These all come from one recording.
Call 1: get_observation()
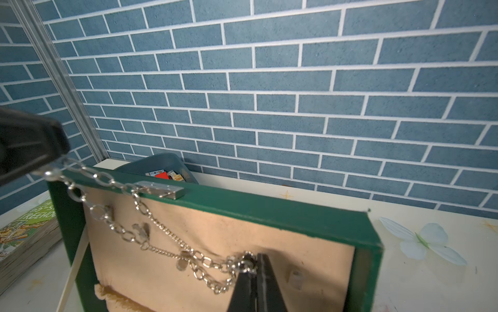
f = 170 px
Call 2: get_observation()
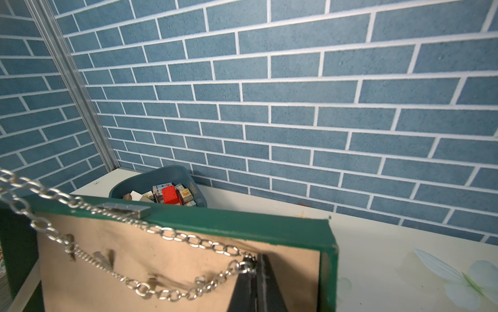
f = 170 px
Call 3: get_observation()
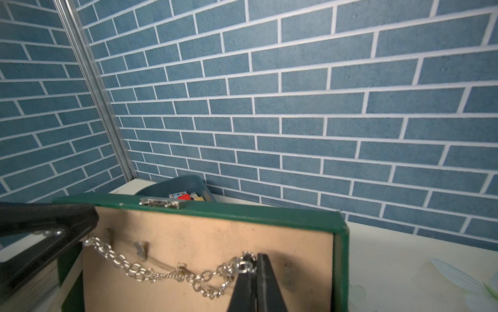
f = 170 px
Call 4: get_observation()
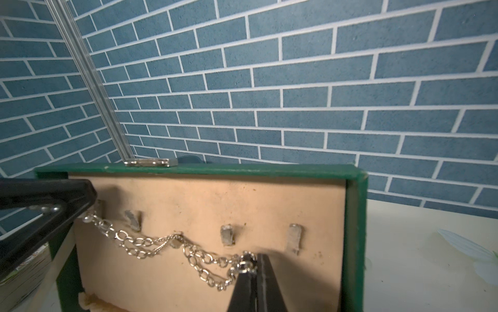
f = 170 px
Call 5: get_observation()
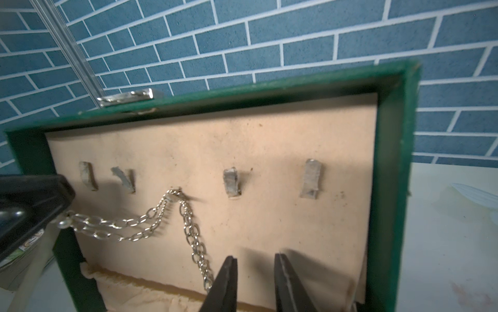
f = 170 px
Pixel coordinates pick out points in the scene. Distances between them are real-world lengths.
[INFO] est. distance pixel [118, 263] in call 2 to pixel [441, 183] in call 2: 471 mm.
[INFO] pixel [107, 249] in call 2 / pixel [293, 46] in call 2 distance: 350 mm.
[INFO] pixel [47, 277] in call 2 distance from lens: 156 mm.
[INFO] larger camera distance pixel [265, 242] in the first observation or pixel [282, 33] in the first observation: Pixel [282, 33] in the first observation.
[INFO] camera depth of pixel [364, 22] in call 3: 270 mm.
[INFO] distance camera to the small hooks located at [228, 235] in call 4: 112 mm.
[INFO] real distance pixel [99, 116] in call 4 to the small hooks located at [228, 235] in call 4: 738 mm.
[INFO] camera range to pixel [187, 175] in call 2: 452 mm.
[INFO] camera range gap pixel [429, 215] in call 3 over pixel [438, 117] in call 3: 58 mm.
